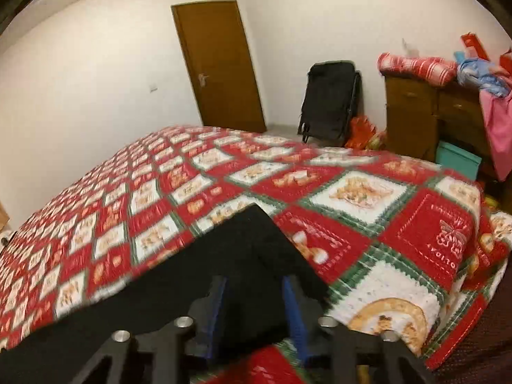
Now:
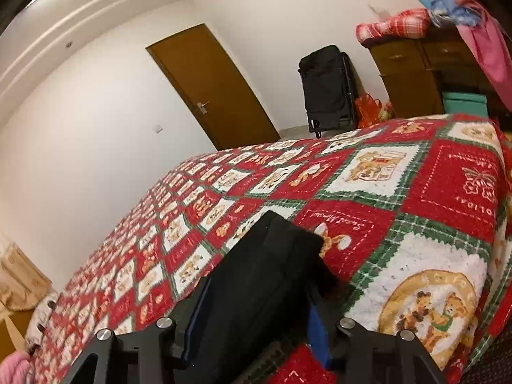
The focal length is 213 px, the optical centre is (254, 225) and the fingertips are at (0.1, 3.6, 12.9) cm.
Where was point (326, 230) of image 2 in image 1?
[304, 239]
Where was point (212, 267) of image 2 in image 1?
[181, 243]
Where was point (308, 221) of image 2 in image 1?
[288, 225]
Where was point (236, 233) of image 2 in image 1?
[210, 214]
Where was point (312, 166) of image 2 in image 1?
[298, 170]
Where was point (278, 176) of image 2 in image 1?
[261, 169]
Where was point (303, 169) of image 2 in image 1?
[289, 171]
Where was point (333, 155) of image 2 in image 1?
[322, 167]
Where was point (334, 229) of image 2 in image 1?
[312, 240]
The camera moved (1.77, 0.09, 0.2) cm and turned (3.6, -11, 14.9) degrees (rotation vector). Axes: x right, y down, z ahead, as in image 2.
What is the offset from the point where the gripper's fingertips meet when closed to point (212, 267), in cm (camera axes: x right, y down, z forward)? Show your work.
Same point in image 1: (181, 243)
Lens distortion: too large to triangulate
Depth ≈ 25.8 cm
Right of the camera = (x - centre x) · depth / focal length = (212 - 254) · 25.8 / 213 = -5.1 cm
Down from the camera = (y - centre y) · depth / focal length = (267 - 225) · 25.8 / 213 = 5.1 cm
Offset = (right, down, depth) - fingertips = (-5.1, 5.1, 25.8) - (0.1, 3.6, 12.9) = (-5.2, 1.5, 12.9) cm
Between the fingers? no
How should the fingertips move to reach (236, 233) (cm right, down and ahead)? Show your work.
Same point in image 1: (210, 214)
Lens distortion: too large to triangulate
Depth ≈ 27.4 cm
Right of the camera ≈ -2.2 cm
Down from the camera ≈ 0.9 cm
Offset = (right, down, depth) - fingertips = (-2.2, 0.9, 27.4) - (0.1, 3.6, 12.9) = (-2.3, -2.7, 14.5) cm
Between the fingers? no
